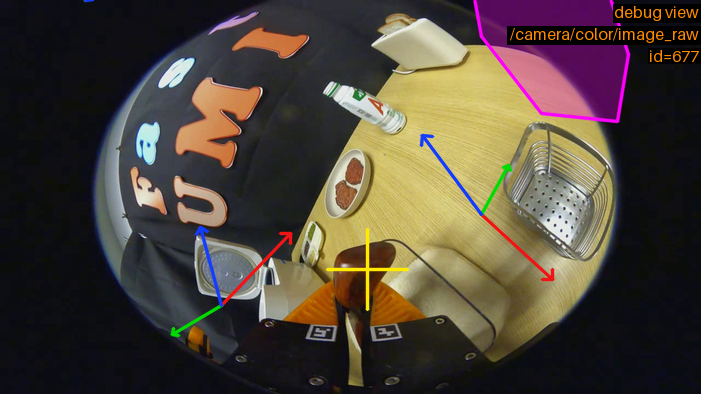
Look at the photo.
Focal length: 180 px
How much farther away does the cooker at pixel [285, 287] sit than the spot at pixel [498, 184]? ~13.8 cm.
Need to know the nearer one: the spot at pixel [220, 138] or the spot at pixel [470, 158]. The spot at pixel [470, 158].
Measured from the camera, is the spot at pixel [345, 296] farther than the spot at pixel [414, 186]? No.
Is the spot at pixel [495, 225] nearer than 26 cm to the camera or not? Yes.
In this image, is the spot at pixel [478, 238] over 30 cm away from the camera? No.
